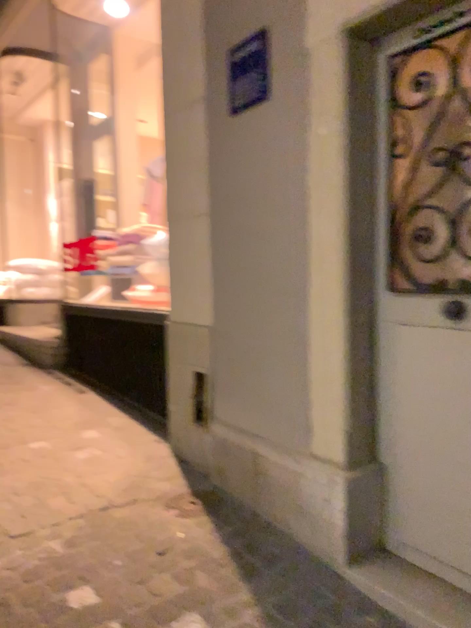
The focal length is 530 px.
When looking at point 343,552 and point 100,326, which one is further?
point 100,326

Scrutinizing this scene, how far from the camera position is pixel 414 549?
1773 millimetres

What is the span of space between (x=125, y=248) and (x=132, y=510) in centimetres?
197

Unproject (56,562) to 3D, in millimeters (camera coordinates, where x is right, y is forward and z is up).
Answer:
(-626, 1849, -896)

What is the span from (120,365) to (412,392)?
7.86 ft

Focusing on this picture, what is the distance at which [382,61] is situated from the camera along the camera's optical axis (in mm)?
1713

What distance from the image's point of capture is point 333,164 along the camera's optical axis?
184cm

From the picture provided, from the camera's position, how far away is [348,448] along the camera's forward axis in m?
1.89

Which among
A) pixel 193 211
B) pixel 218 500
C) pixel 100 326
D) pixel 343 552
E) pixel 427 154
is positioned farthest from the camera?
pixel 100 326

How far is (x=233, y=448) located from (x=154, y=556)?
1.88 ft

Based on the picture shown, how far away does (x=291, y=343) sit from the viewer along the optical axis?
205 centimetres

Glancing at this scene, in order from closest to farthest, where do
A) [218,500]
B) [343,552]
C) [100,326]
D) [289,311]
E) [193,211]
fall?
[343,552]
[289,311]
[218,500]
[193,211]
[100,326]

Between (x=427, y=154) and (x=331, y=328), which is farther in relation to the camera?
(x=331, y=328)

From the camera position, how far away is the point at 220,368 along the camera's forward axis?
96.7 inches

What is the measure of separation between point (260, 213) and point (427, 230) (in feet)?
2.38

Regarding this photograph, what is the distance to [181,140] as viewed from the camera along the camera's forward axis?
2506 millimetres

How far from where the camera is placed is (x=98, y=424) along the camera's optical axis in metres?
3.10

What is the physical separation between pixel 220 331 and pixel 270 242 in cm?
52

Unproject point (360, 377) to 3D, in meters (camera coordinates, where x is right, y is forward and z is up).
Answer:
(0.44, 1.85, -0.25)

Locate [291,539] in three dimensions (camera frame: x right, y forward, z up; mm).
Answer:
(219, 2006, -887)

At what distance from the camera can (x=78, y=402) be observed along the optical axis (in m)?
3.45

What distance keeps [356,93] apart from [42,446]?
7.42ft

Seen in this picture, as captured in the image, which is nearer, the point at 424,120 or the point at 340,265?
the point at 424,120
